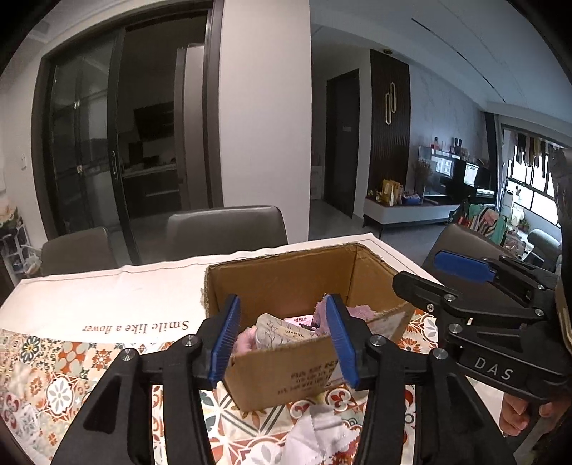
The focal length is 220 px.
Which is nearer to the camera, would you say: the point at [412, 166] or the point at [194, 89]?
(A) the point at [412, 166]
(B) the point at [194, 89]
(B)
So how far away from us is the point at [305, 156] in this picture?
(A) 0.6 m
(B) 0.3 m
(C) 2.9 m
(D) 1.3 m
(D)
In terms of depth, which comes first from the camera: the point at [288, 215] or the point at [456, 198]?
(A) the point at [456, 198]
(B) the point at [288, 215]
(B)
